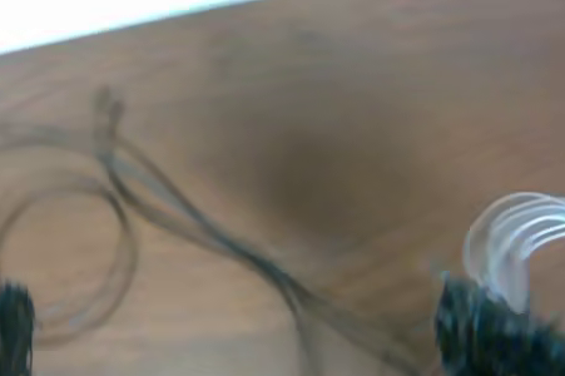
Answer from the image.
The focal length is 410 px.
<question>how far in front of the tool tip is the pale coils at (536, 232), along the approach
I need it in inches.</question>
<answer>7.7</answer>
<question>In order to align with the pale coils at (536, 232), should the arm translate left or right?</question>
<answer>right</answer>
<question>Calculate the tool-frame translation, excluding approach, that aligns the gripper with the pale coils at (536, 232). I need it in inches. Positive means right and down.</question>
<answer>(9.5, 3.9)</answer>
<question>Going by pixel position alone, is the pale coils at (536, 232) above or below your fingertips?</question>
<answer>above</answer>
